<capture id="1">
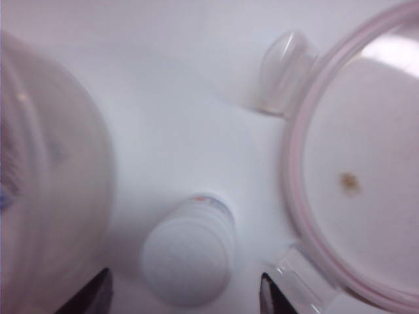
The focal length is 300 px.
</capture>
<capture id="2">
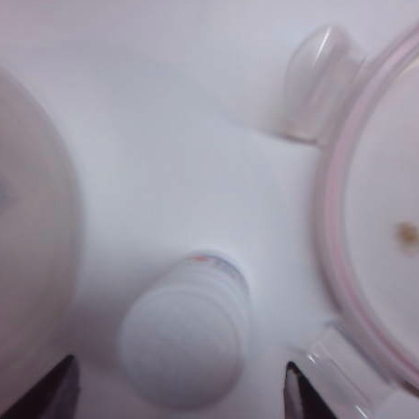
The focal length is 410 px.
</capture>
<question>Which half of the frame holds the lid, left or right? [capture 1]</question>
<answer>right</answer>
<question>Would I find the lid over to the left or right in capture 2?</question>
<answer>right</answer>
